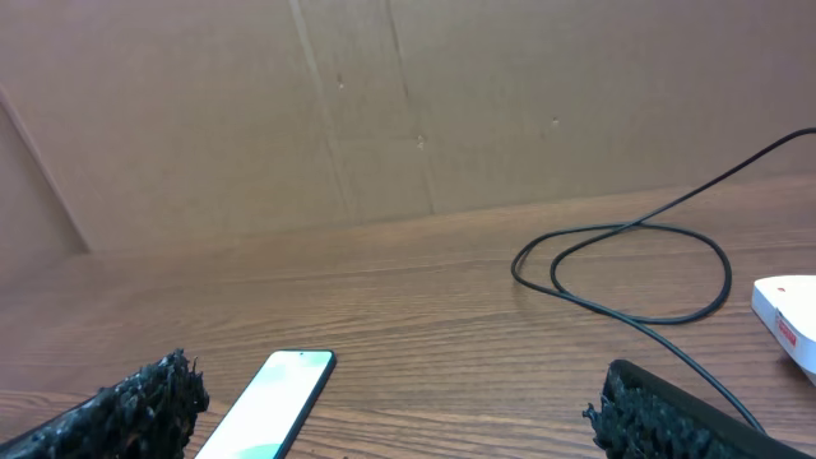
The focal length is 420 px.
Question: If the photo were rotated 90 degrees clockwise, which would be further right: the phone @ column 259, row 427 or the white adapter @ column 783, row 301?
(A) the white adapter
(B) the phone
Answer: (A)

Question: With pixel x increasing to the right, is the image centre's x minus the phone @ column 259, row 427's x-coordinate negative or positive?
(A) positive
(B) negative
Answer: (A)

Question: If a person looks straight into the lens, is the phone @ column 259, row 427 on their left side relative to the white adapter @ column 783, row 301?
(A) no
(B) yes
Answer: (A)

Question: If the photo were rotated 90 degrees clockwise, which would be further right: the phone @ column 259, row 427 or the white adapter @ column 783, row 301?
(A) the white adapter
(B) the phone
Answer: (A)

